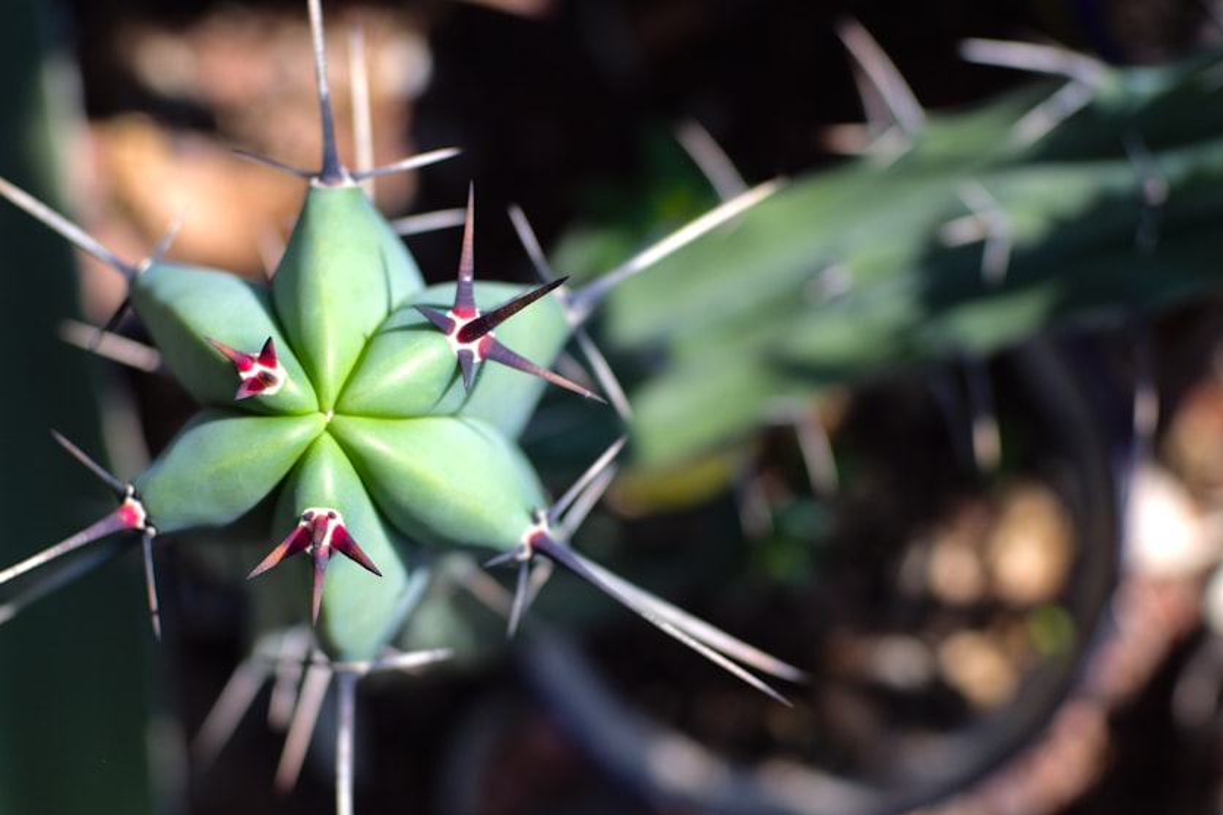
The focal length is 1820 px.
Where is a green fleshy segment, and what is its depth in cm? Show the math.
Location: (433, 362)
Opposite edges: (343, 391), (568, 338)
Apparent span = √((568 − 343)² + (391 − 338)²) = 231 px
True span ≈ 3.3 cm
Depth = focal length × true span ÷ apparent span = 1820 × 3.3 ÷ 231 = 26.0 cm
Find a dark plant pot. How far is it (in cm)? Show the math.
Location: (844, 701)
Opposite edges: (647, 798), (1112, 468)
Apparent span = √((1112 − 647)² + (798 − 468)²) = 570 px
True span ≈ 16.8 cm
Depth = focal length × true span ÷ apparent span = 1820 × 16.8 ÷ 570 = 53.6 cm
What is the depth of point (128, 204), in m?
0.544
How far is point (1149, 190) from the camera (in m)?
0.343
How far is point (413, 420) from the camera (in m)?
0.261
